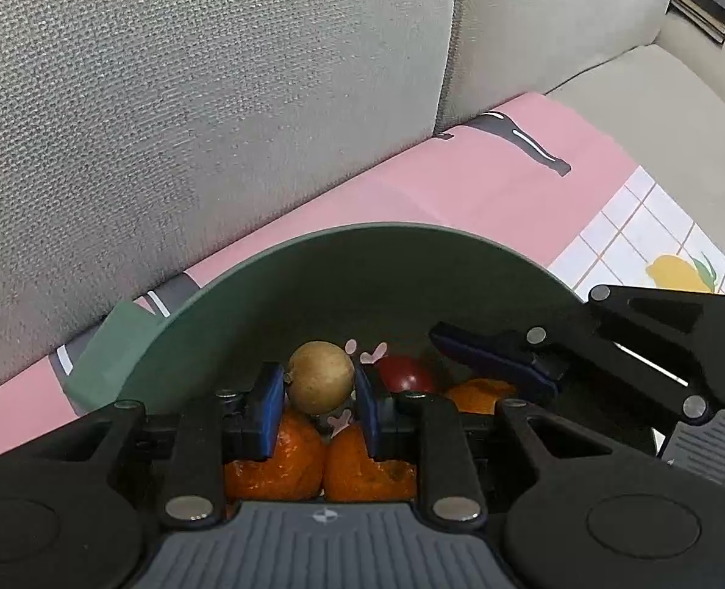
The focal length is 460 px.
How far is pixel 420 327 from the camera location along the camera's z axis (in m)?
0.188

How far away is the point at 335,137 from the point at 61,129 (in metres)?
0.149

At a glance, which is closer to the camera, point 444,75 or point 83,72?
point 83,72

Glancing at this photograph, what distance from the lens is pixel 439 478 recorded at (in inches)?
2.82

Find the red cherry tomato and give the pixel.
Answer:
(405, 376)

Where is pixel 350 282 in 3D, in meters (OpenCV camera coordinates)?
(-0.004, -0.004, 0.159)

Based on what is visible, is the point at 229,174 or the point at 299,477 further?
the point at 229,174

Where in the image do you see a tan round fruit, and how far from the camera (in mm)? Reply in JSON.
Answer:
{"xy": [319, 377], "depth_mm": 140}

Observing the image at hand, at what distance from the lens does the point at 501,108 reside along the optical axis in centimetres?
34.7

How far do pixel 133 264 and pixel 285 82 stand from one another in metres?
0.113

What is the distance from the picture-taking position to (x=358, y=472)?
0.152m

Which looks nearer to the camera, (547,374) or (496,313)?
(547,374)

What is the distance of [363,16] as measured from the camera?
208mm

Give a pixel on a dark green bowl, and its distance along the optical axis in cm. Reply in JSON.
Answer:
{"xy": [383, 251], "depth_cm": 14.9}

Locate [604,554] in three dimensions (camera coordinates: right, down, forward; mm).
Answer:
(34, 36, 49)

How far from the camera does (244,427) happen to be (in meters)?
0.096

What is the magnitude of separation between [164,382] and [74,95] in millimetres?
111

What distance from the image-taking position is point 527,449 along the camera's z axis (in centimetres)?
7.7

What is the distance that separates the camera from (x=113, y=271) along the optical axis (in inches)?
7.35

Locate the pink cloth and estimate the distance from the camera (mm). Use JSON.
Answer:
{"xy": [444, 190], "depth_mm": 276}

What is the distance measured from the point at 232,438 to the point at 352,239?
71mm
